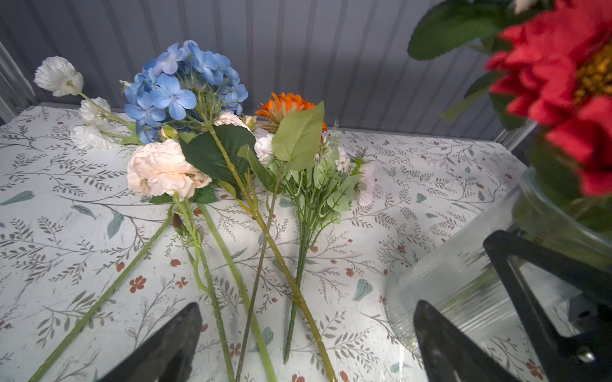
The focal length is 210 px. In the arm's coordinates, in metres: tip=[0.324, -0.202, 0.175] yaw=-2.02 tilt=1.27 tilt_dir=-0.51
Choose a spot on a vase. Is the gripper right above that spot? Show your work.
Vase: pixel (464, 281)
Spot straight below the gripper: (276, 371)
Error right in the image ≈ 0.152 m
Error up in the image ≈ 0.050 m
Image right, in the arm's axes = (cos(yaw), sin(yaw)) = (cos(-2.02), sin(-2.02)) = (-0.434, -0.901)
Image up, in the arm's axes = (-sin(yaw), cos(yaw)) = (0.901, -0.434)
Move = error right × image right + error up × image up = 0.152 × (-0.434, -0.901) + 0.050 × (0.901, -0.434) = (-0.021, -0.159) m
New position = tip + move = (0.324, -0.202) + (-0.021, -0.159) = (0.303, -0.361) m
Distance to move = √((-0.021)² + (-0.159)²) = 0.160 m
Lined up (within 0.02 m)? 0.160 ≥ 0.02, so no
